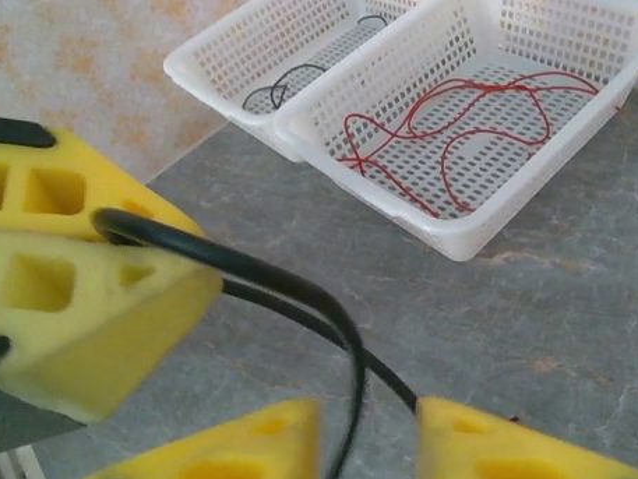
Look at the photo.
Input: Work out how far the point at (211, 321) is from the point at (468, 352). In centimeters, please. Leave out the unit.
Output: 25.7
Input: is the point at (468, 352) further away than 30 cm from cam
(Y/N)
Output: Y
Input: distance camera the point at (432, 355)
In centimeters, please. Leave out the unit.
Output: 46.1
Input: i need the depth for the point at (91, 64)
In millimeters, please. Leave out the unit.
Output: 712
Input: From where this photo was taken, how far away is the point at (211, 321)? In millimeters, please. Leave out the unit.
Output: 561
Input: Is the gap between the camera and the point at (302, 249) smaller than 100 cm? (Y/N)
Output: Y
